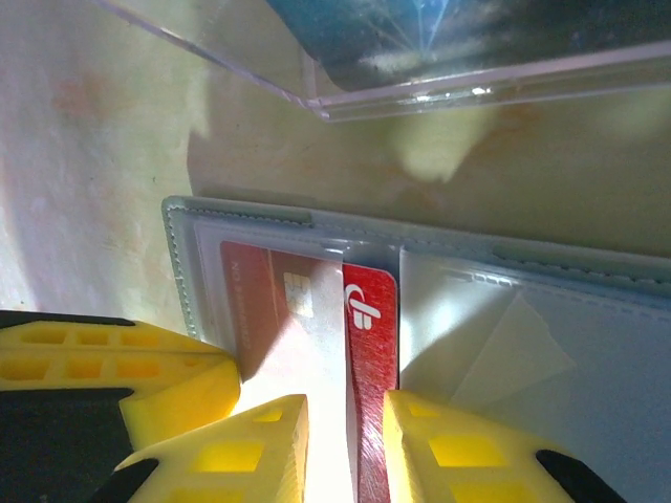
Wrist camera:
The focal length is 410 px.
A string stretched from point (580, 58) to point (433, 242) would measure 3.8 cm.
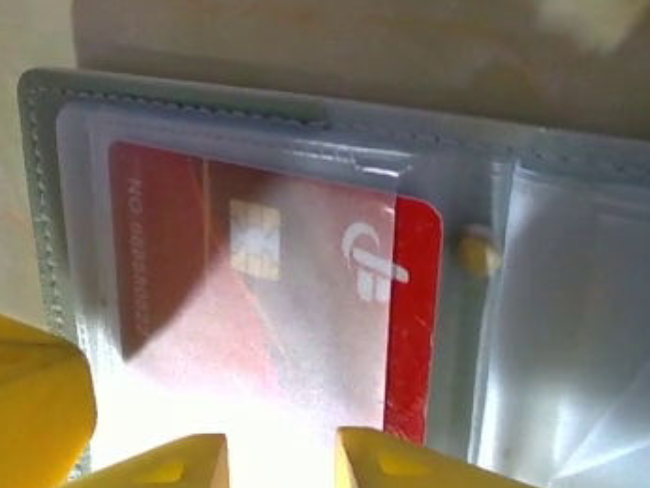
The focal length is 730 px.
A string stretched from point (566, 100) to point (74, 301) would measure 9.1 cm.
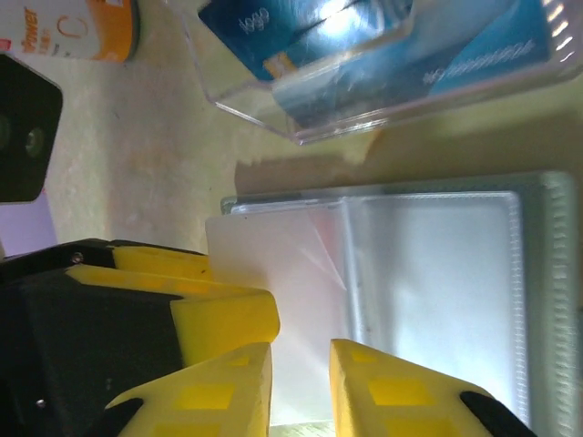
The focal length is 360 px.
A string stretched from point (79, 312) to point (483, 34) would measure 12.1 cm.
